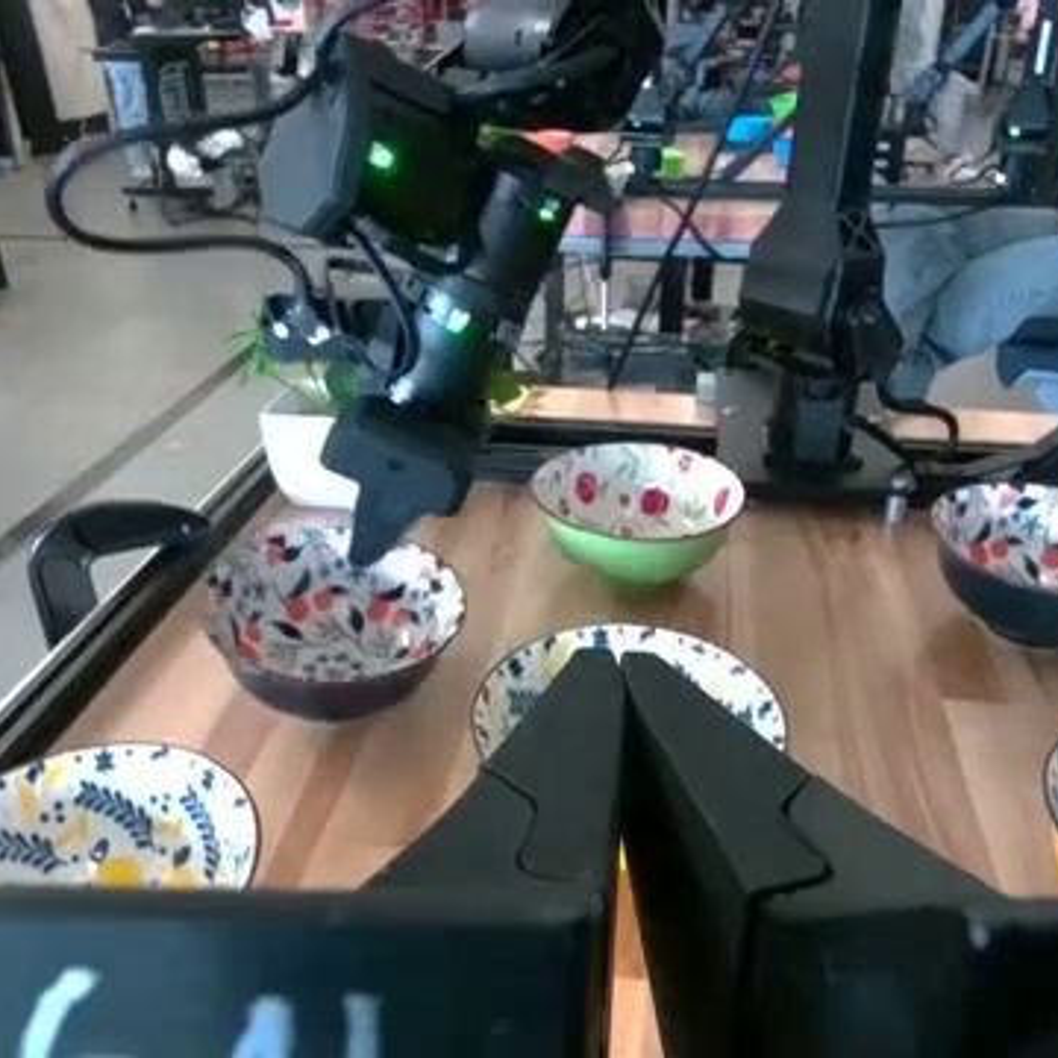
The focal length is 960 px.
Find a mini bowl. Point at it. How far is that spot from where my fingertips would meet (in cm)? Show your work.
Where the fingertips would meet: pixel (632, 703), depth ≈ 11.0 cm
Mini bowl: pixel (639, 501), depth ≈ 58.8 cm
Forward = object depth − fingertip depth = 58.8 − 11.0 = 47.8 cm
Right of the fingertips ≈ 4.8 cm
Down from the fingertips ≈ -4.1 cm
Total distance = √(forward² + right² + down²) = √(47.8² + 4.8² + (-4.1)²) = 48.2 cm
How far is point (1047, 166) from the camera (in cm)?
166.9
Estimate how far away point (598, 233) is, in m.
1.587
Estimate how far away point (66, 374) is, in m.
3.203
